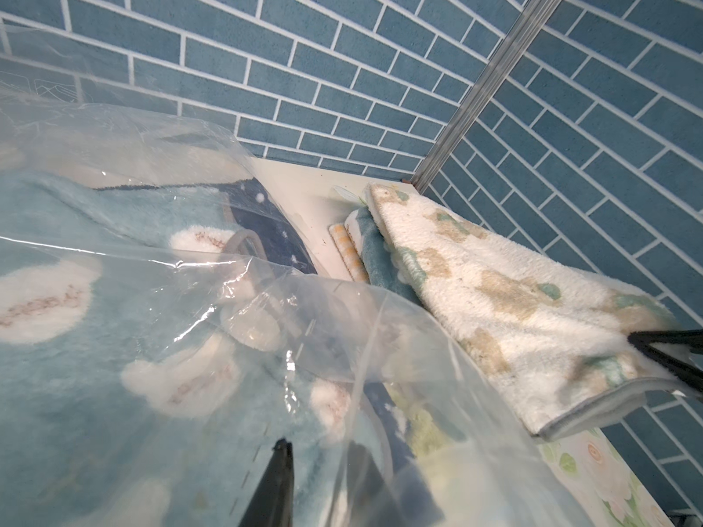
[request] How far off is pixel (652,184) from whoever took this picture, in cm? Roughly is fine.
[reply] I'd say 49 cm.
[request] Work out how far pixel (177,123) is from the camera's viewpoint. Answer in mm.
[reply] Somewhere near 428 mm.
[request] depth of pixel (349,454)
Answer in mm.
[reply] 200 mm, roughly.
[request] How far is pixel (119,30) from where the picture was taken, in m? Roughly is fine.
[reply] Around 0.34 m.
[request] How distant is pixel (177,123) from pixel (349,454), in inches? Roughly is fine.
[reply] That's roughly 19 in.
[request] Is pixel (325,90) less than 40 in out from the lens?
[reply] yes
